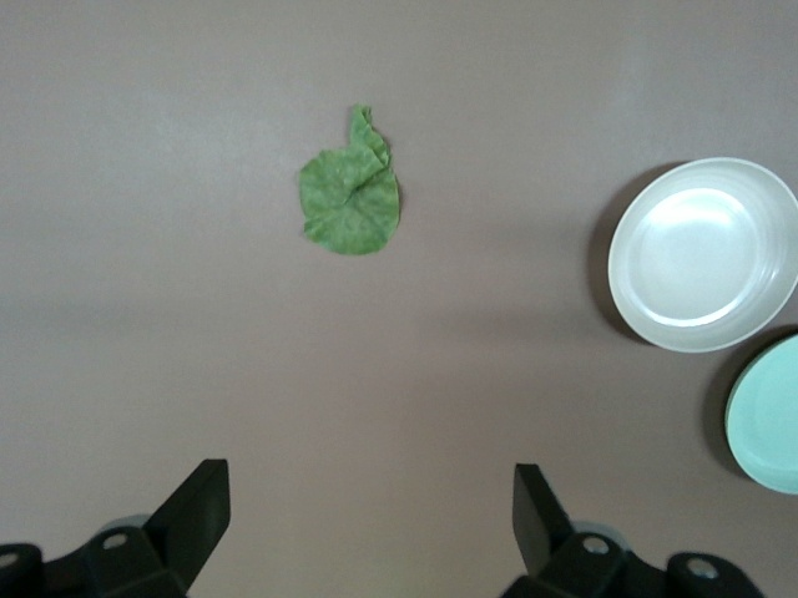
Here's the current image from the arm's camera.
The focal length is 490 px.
How much lateral travel brings the tool tip in line with the leaf at (347, 183)?
A) 0.046 m to the left B) 0.046 m to the right

A

Looking at the wrist camera feed, what's the up/down separation between the leaf at (347, 183) and the gripper's pointing line?
A) 0.154 m down B) 0.154 m up

B

How far in front of the tool tip does the leaf at (347, 183) sit along the approach axis, ignoring sideways offset?
A) 0.563 m B) 0.333 m C) 0.197 m D) 0.116 m

B

